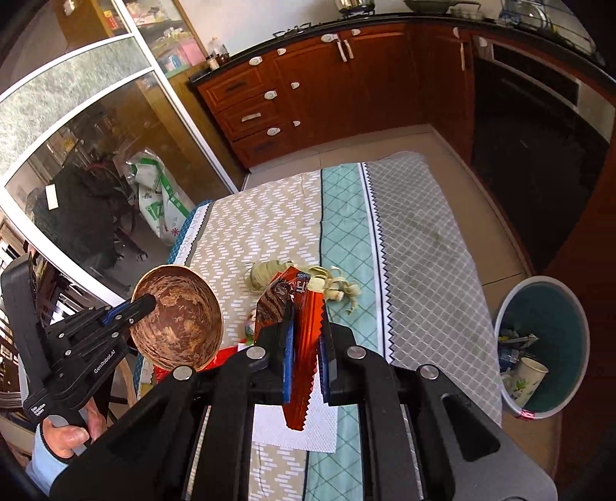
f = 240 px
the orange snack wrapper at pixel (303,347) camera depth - 3.7 in
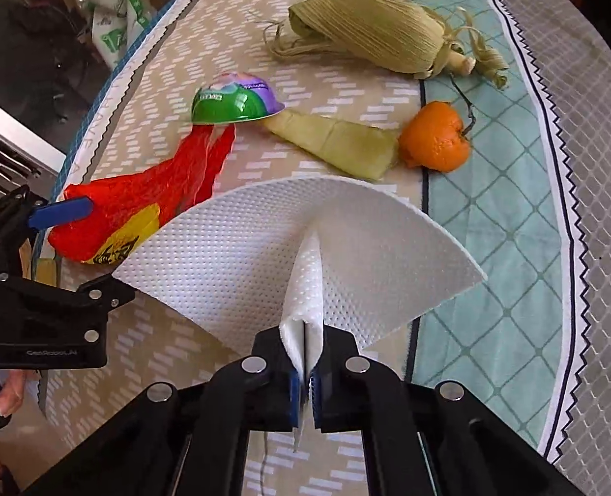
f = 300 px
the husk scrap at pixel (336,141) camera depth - 6.3 in
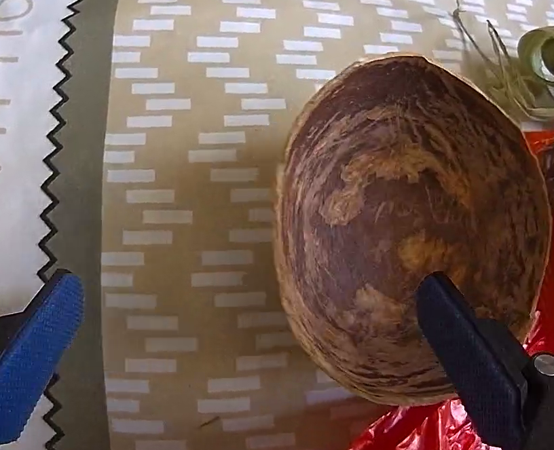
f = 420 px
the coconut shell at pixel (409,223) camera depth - 5.7 in
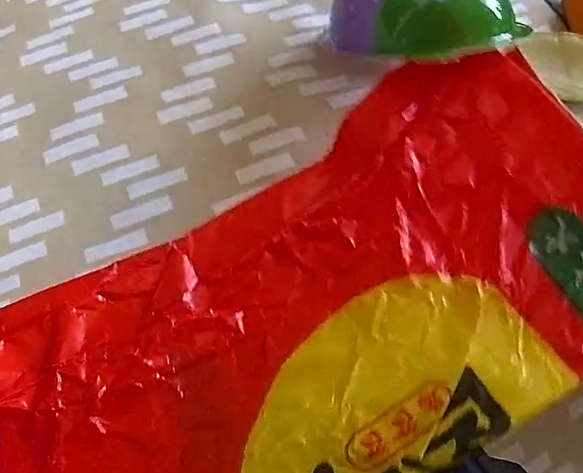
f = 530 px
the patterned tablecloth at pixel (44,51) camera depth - 6.0 in
